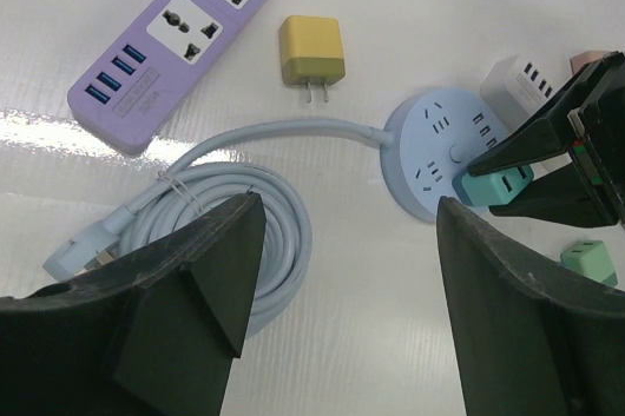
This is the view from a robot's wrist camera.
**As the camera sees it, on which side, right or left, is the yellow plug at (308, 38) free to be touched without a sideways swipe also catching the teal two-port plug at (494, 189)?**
left

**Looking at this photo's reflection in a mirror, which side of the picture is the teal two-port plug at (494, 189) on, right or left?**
left

